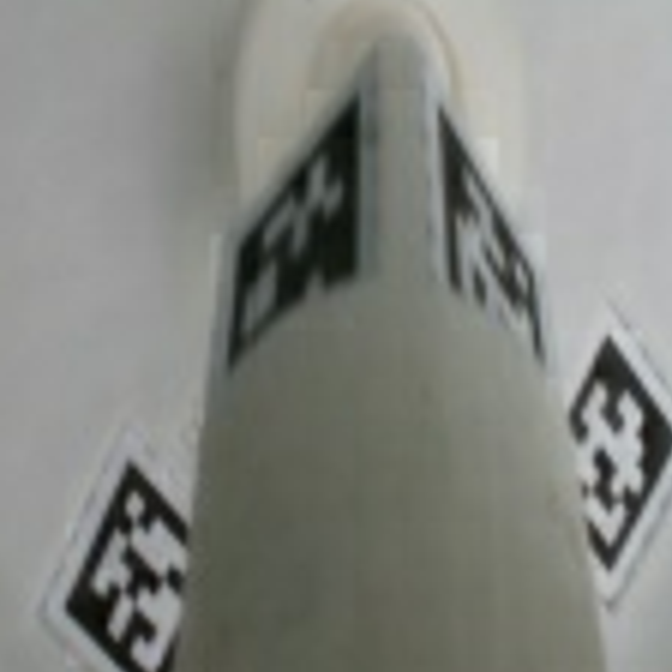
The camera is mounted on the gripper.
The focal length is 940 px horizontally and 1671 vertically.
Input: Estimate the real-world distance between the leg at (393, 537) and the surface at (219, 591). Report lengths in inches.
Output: 0.7 in
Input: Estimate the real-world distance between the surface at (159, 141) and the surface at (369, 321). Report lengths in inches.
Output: 3.3 in
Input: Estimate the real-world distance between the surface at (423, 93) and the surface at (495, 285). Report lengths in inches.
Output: 0.6 in
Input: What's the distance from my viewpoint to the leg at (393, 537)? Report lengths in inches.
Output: 3.1 in
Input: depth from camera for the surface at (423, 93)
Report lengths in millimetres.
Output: 108 mm
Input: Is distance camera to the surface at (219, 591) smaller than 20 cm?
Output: Yes
